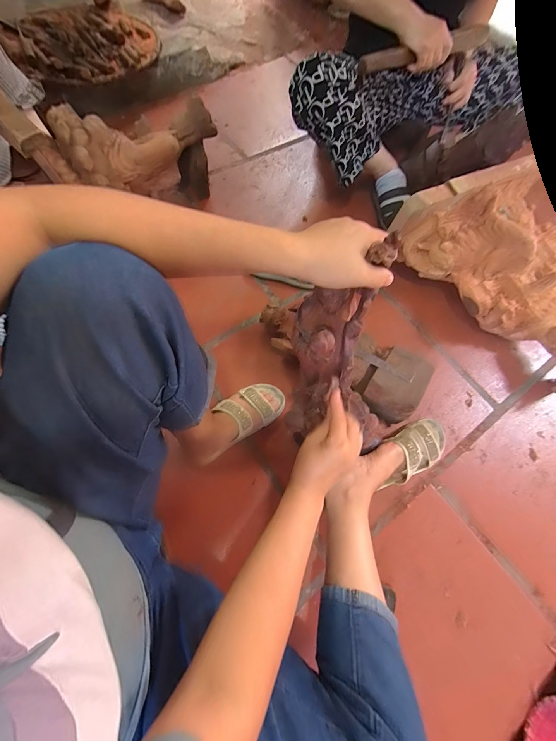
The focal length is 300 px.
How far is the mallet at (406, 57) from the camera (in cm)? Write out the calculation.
Edge pixels: (358, 69), (489, 32)
Actual size ≈ 28.8 cm
Size in the image = √((489 − 358)² + (69 − 32)²) = 136 px
Distance from the camera = focal length × actual size / size in the image = 300 × 28.8 / 136 = 63.5 cm
